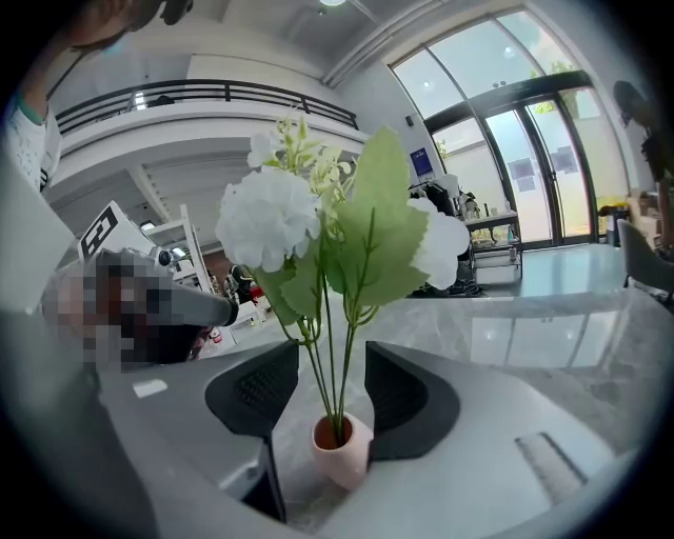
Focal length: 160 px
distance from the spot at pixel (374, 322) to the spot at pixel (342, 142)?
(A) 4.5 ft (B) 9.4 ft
(B) 9.4 ft
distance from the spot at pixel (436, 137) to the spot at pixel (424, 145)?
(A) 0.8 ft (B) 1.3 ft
(B) 1.3 ft
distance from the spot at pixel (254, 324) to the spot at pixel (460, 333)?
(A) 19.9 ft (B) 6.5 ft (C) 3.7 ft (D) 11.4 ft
(D) 11.4 ft
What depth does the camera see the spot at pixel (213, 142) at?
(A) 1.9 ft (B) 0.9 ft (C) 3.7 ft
(C) 3.7 ft
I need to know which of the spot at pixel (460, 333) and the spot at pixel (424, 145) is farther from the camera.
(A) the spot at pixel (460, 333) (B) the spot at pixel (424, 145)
(B) the spot at pixel (424, 145)
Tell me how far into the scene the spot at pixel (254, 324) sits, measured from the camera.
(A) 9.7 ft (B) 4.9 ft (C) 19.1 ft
(A) 9.7 ft
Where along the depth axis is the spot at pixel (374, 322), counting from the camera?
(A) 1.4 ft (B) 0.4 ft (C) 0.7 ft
(A) 1.4 ft
